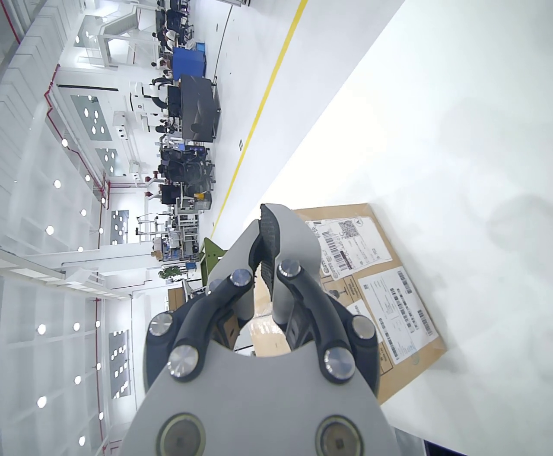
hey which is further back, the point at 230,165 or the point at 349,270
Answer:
The point at 230,165.
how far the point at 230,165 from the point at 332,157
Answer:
124.1 inches.
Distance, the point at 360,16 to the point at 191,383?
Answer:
61.7 inches.
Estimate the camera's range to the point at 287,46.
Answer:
64.8 inches.
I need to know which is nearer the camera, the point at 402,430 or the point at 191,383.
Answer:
The point at 191,383.
